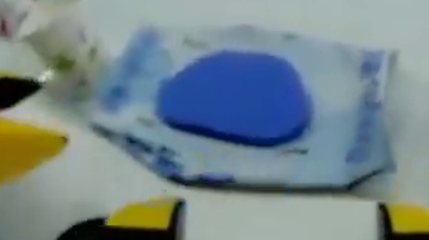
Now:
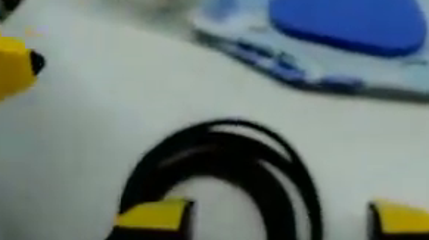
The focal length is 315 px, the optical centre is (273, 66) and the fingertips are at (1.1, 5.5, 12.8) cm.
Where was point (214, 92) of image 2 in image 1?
[104, 187]
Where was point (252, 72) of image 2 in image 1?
[139, 167]
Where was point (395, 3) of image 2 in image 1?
[278, 85]
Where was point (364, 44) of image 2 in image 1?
[241, 136]
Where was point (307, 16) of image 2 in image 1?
[188, 108]
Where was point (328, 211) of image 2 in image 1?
out of view
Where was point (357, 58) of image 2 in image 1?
[235, 150]
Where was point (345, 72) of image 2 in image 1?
[221, 168]
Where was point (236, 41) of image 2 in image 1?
[125, 136]
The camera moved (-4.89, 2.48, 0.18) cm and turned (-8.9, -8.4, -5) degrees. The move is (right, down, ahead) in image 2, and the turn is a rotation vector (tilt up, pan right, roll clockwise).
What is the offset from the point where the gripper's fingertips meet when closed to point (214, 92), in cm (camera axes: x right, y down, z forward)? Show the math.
Same point in image 1: (104, 187)
Lens distortion: too large to triangulate
Estimated depth: about 19.6 cm
Right of the camera = (x - centre x) * depth / focal length = (214 - 273) * 19.6 / 315 = -3.7 cm
Down from the camera = (y - centre y) * depth / focal length = (92 - 66) * 19.6 / 315 = 1.6 cm
From the fingertips = (right, down, depth) - fingertips = (-3.7, 1.6, 19.6) - (1.1, 5.5, 12.8) = (-4.8, -3.9, 6.8) cm
Between the fingers? no
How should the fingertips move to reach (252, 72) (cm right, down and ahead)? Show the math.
Same point in image 1: (139, 167)
Lens distortion: too large to triangulate
Estimated depth: about 20.0 cm
Right of the camera = (x - centre x) * depth / focal length = (252 - 273) * 20.0 / 315 = -1.3 cm
Down from the camera = (y - centre y) * depth / focal length = (72 - 66) * 20.0 / 315 = 0.4 cm
From the fingertips = (right, down, depth) - fingertips = (-1.3, 0.4, 20.0) - (1.1, 5.5, 12.8) = (-2.4, -5.1, 7.2) cm
Between the fingers? no
